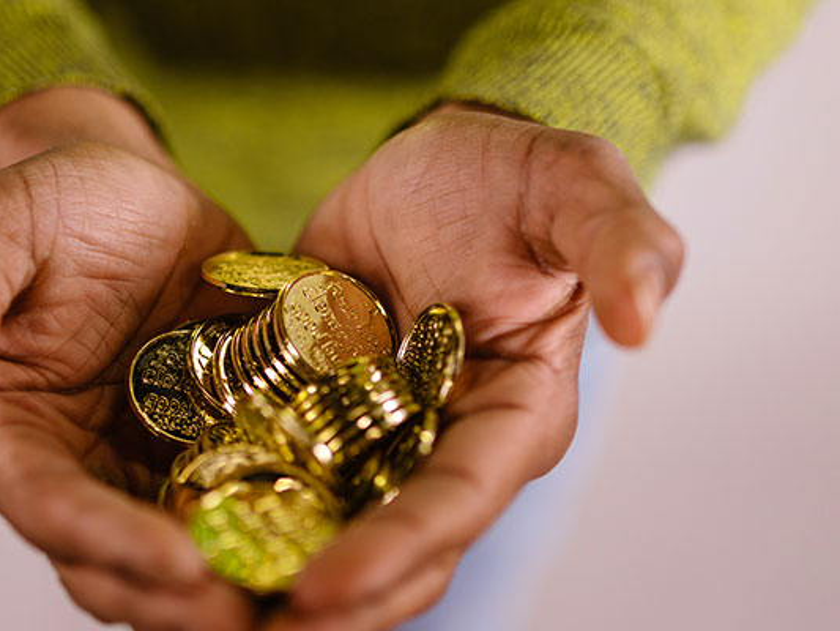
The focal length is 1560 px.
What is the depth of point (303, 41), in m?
0.516
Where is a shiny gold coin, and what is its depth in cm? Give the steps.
Location: (260, 532)
Endpoints: (191, 533), (338, 529)
Size in pixels = √((338 - 191)² + (533 - 529)²) = 147 px
Real size ≈ 3.3 cm
Distance = focal length × real size / size in pixels = 1560 × 3.3 / 147 = 35.0 cm
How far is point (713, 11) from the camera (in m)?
0.446
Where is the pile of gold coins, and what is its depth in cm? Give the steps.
Location: (290, 412)
Endpoints: (193, 538), (382, 305)
Size in pixels = √((382 - 193)² + (538 - 305)²) = 300 px
Real size ≈ 7.3 cm
Distance = focal length × real size / size in pixels = 1560 × 7.3 / 300 = 38.0 cm
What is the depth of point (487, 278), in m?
0.381
